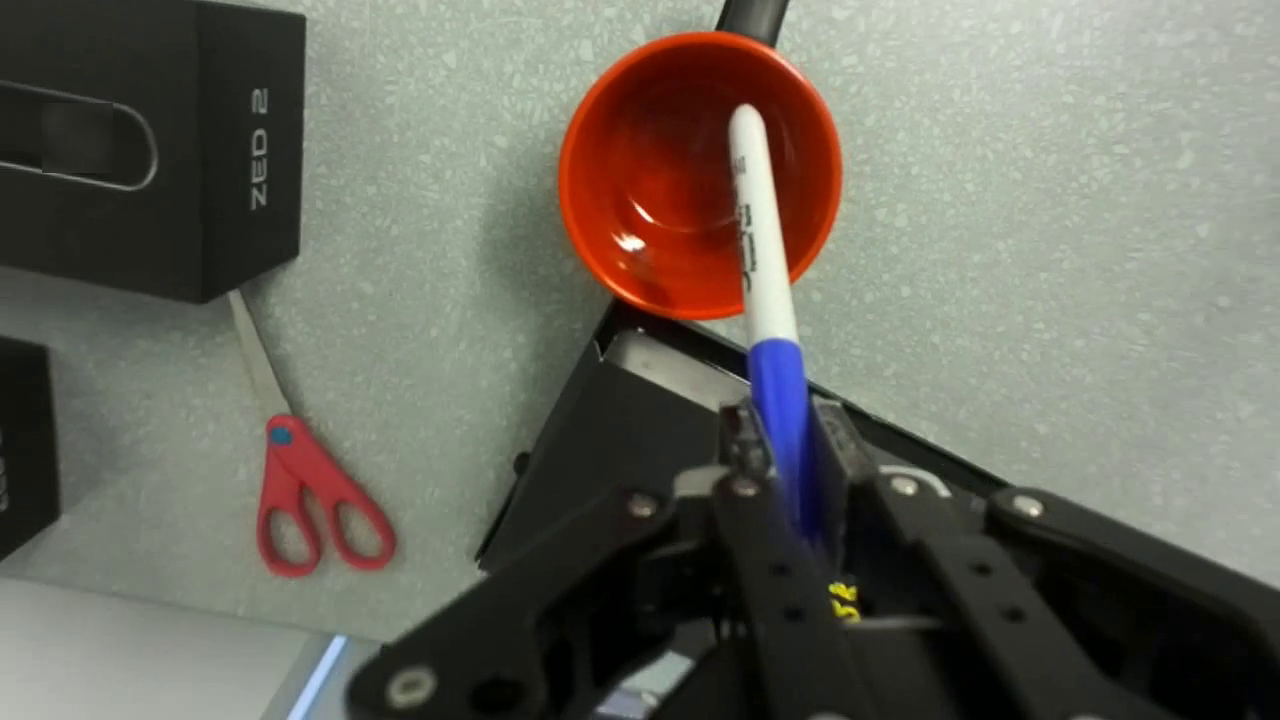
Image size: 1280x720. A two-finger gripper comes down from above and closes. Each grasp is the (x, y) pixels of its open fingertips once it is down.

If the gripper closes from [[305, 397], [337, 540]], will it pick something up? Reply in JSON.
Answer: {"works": false, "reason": "finger_hits_object"}

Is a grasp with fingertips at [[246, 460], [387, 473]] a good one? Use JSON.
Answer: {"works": true}

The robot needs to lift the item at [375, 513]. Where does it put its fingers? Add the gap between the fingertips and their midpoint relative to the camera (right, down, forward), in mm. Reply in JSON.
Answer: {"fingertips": [[239, 462], [394, 475]], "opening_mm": 79, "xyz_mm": [-165, 53, 371]}

